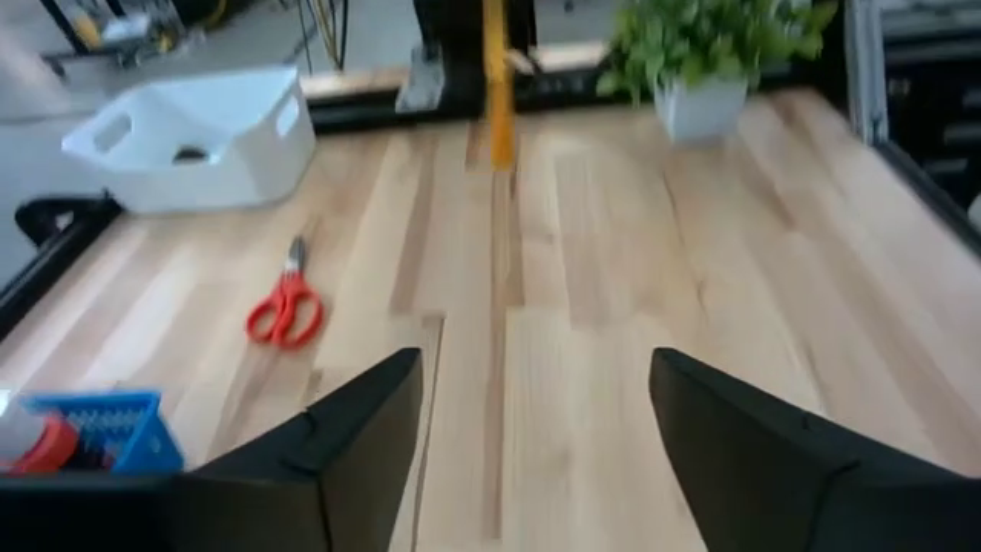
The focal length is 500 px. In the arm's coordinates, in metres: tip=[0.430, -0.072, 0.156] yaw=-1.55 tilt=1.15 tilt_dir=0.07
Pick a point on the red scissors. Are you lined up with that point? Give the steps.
Red scissors: pixel (270, 321)
Where the gripper would land if lowered straight down: below the picture
Gap right in the picture ≈ -0.200 m
Gap up in the picture ≈ 0.179 m
Picture right, in the arm's axes = (cos(yaw), sin(yaw)) = (cos(-1.55), sin(-1.55)) = (0.021, -1.000)
Picture up, in the arm's axes = (-sin(yaw), cos(yaw)) = (1.000, 0.021)
Move = gap right × picture right + gap up × picture up = -0.200 × (0.021, -1.000) + 0.179 × (1.000, 0.021) = (0.175, 0.204) m
New position = tip + move = (0.430, -0.072) + (0.175, 0.204) = (0.605, 0.132) m
Distance to move = √(0.175² + 0.204²) = 0.269 m
Lined up (within 0.02 m)? 0.269 ≥ 0.02, so no
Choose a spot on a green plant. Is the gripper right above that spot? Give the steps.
Green plant: pixel (685, 40)
Where the gripper would land if lowered straight down: below the picture
Gap right in the picture ≈ 0.131 m
Gap up in the picture ≈ 0.341 m
Picture right, in the arm's axes = (cos(yaw), sin(yaw)) = (cos(-1.55), sin(-1.55)) = (0.021, -1.000)
Picture up, in the arm's axes = (-sin(yaw), cos(yaw)) = (1.000, 0.021)
Move = gap right × picture right + gap up × picture up = 0.131 × (0.021, -1.000) + 0.341 × (1.000, 0.021) = (0.344, -0.124) m
New position = tip + move = (0.430, -0.072) + (0.344, -0.124) = (0.774, -0.196) m
Distance to move = √(0.344² + (-0.124)²) = 0.366 m
Lined up (within 0.02 m)? 0.366 ≥ 0.02, so no
